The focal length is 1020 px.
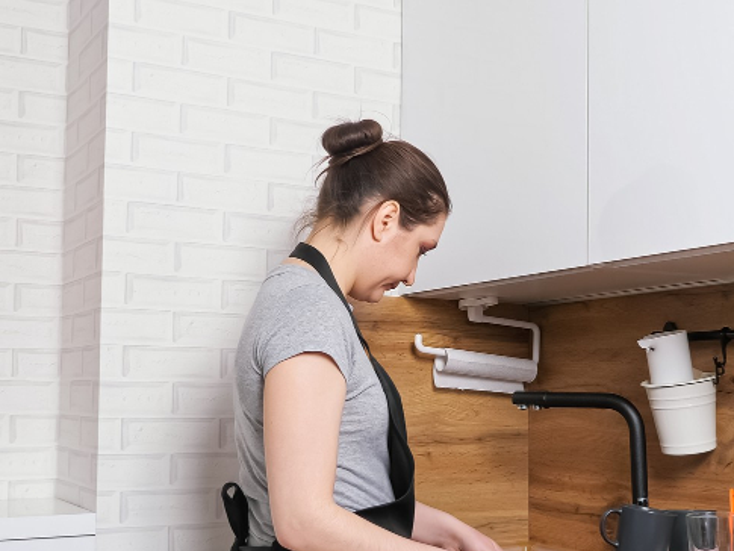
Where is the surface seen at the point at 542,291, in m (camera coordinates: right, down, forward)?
(0.36, 0.03, 2.06)

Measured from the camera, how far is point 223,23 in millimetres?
2069

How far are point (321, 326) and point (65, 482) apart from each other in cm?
98

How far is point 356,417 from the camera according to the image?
1421mm

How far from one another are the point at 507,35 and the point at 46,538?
48.4 inches

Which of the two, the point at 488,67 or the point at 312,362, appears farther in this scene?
the point at 488,67

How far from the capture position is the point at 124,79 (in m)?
1.97

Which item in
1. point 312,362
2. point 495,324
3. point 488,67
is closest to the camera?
point 312,362

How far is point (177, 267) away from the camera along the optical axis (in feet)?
6.49

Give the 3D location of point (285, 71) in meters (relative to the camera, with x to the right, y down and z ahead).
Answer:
(-0.17, -0.42, 2.13)

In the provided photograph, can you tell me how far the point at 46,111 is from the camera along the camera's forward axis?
2228 millimetres

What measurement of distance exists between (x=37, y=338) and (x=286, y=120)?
0.69m

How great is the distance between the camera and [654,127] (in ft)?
5.00

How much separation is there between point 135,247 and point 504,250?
69 centimetres

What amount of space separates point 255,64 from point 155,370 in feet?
2.12

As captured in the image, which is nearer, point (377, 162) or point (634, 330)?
point (377, 162)

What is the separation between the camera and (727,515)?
1522mm

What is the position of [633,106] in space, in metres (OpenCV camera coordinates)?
(0.41, -0.26, 1.56)

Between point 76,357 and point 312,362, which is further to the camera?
point 76,357

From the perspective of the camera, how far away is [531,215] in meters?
1.79

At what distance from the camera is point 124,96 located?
196cm

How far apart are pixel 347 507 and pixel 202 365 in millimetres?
648

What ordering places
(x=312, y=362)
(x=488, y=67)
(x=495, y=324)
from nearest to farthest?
(x=312, y=362) < (x=488, y=67) < (x=495, y=324)
